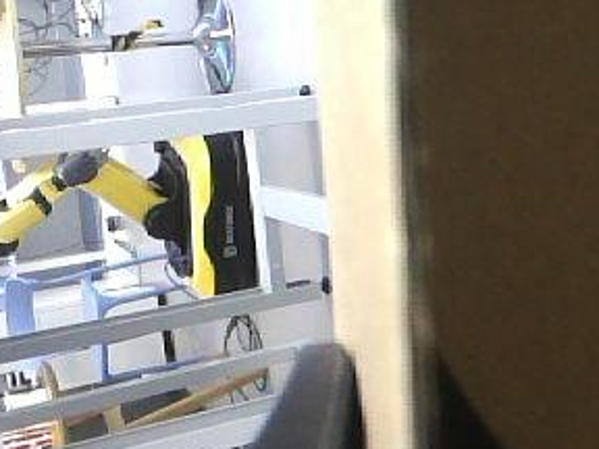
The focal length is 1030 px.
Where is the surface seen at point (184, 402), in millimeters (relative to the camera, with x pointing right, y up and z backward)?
(-269, -416, -2488)

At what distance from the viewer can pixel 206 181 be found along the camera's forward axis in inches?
109.76

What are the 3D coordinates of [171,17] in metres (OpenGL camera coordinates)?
(-0.428, 0.695, -3.433)

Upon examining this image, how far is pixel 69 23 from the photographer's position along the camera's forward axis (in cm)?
450.3

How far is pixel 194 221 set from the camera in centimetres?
281.9

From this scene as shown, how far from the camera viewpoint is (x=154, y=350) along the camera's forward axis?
3.08 metres

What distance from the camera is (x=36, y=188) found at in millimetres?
2887

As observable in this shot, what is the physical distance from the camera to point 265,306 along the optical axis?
2573 millimetres

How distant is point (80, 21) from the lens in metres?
4.47

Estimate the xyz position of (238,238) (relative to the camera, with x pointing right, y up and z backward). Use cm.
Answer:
(-16.6, -3.5, -281.8)

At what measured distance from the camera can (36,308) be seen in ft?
11.40

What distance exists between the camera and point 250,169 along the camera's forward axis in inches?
106.69
